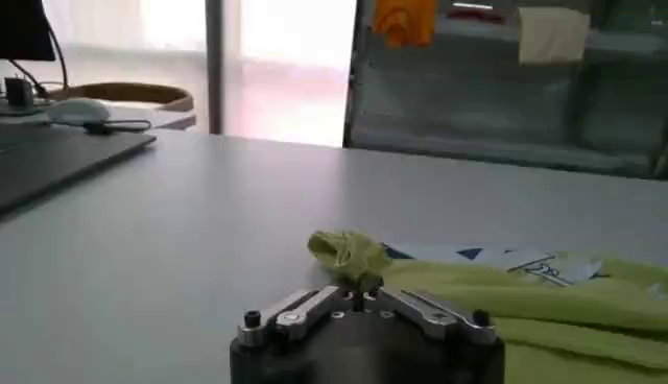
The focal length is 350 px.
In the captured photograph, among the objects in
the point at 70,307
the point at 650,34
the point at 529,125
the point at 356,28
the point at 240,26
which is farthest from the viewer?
the point at 240,26

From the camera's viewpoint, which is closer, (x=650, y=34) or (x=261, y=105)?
(x=650, y=34)

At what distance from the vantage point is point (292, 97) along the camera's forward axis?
1.698 meters

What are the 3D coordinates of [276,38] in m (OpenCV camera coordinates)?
(-0.280, -0.749, 1.623)

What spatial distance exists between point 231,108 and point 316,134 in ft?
1.512

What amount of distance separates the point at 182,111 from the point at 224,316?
1462 mm

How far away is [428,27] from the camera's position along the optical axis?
1.023 m

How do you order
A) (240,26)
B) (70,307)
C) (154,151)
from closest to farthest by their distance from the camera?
(70,307) < (154,151) < (240,26)

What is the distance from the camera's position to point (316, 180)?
440mm

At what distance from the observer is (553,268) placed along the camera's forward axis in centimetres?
26.8

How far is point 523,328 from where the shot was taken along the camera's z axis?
0.204 meters

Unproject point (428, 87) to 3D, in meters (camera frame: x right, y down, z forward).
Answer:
(0.387, -0.453, 1.427)

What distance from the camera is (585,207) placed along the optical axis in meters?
0.436

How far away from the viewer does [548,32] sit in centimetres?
101.9

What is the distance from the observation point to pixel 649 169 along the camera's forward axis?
3.419ft

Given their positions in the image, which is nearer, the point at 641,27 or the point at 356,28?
the point at 356,28

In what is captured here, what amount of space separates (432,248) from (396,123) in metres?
1.095

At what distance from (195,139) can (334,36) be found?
1.208 meters

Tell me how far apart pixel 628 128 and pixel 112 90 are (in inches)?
83.77

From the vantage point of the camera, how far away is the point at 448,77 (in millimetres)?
1409

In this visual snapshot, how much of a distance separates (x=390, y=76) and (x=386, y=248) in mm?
1275

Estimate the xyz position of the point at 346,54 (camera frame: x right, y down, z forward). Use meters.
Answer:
(0.050, -0.655, 1.590)

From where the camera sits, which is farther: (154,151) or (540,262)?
(154,151)
